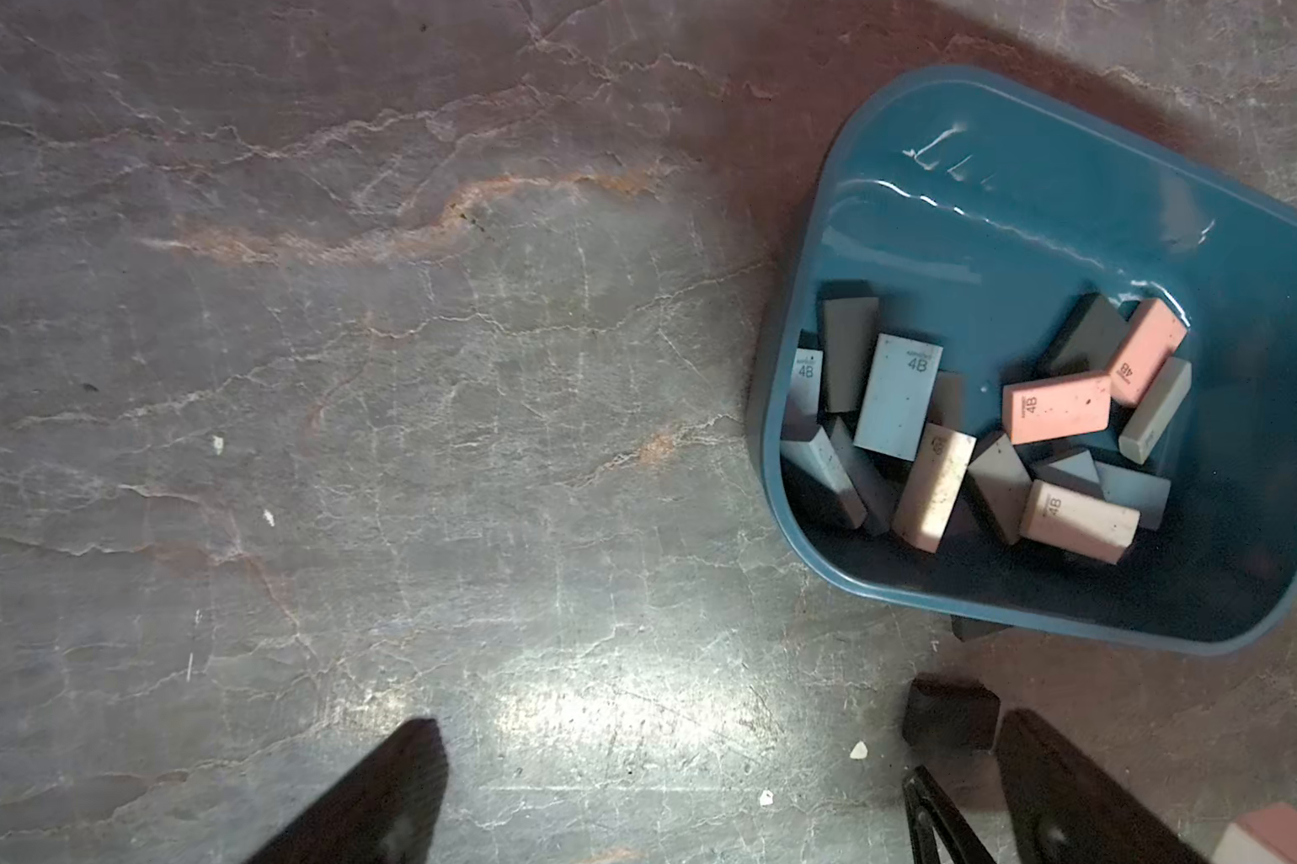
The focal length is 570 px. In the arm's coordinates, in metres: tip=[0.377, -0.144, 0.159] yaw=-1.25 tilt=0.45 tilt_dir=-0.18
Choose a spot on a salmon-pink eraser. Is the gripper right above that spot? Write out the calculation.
Salmon-pink eraser: pixel (1048, 409)
Spot straight below the gripper: (641, 523)
Offset right in the picture: about 0.182 m
Offset up in the picture: about 0.043 m
Picture right, in the arm's axes = (cos(yaw), sin(yaw)) = (cos(-1.25), sin(-1.25)) = (0.315, -0.949)
Picture up, in the arm's axes = (-sin(yaw), cos(yaw)) = (0.949, 0.315)
Move = offset right * picture right + offset up * picture up = 0.182 * (0.315, -0.949) + 0.043 * (0.949, 0.315) = (0.098, -0.159) m
Target = tip + move = (0.377, -0.144) + (0.098, -0.159) = (0.475, -0.303) m
Length of the move = sqrt(0.098^2 + (-0.159)^2) = 0.187 m
Lined up (within 0.02 m)? 0.187 >= 0.02, so no
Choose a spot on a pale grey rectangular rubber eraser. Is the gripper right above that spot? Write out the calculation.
Pale grey rectangular rubber eraser: pixel (1144, 430)
Spot straight below the gripper: (641, 523)
Offset right in the picture: about 0.232 m
Offset up in the picture: about 0.033 m
Picture right, in the arm's axes = (cos(yaw), sin(yaw)) = (cos(-1.25), sin(-1.25)) = (0.315, -0.949)
Picture up, in the arm's axes = (-sin(yaw), cos(yaw)) = (0.949, 0.315)
Move = offset right * picture right + offset up * picture up = 0.232 * (0.315, -0.949) + 0.033 * (0.949, 0.315) = (0.104, -0.210) m
Target = tip + move = (0.377, -0.144) + (0.104, -0.210) = (0.481, -0.354) m
Length of the move = sqrt(0.104^2 + (-0.210)^2) = 0.234 m
Lined up (within 0.02 m)? 0.234 >= 0.02, so no
